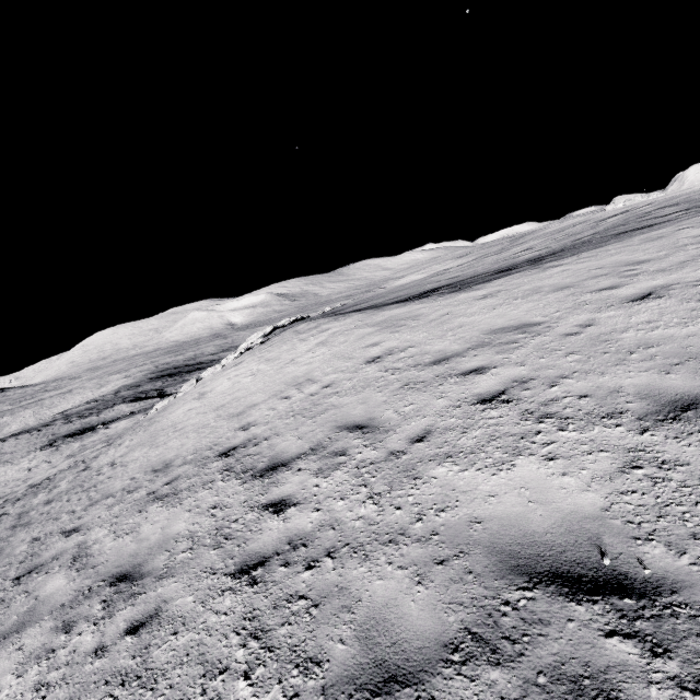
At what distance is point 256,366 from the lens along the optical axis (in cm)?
1446

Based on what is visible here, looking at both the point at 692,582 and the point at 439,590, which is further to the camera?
the point at 439,590

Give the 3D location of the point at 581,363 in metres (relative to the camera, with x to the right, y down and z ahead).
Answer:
(3.64, 0.21, 5.50)

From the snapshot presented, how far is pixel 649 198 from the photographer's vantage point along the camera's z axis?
922 inches

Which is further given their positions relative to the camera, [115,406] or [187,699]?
[115,406]

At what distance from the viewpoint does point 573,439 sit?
4.11 metres

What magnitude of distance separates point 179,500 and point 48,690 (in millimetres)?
3123

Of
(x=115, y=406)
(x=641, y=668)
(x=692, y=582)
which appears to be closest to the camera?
(x=641, y=668)

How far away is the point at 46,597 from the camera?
18.1 feet

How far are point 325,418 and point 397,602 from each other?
4475 millimetres

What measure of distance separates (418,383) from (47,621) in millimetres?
6763

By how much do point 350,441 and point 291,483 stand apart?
1.20m

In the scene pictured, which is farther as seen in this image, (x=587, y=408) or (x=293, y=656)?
(x=587, y=408)

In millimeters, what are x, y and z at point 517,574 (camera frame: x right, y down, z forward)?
(1403, 1879, 2926)

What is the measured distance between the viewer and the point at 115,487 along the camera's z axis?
30.5 feet

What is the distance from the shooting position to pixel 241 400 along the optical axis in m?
11.3

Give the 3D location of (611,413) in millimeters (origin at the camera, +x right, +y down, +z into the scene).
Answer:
(3163, 773, 4227)

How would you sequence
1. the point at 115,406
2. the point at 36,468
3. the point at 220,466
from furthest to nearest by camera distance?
the point at 115,406
the point at 36,468
the point at 220,466

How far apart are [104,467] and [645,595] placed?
1468 cm

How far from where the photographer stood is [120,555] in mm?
5750

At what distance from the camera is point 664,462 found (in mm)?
3387

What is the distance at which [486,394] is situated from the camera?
18.8ft

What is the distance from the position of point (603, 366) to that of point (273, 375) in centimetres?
957
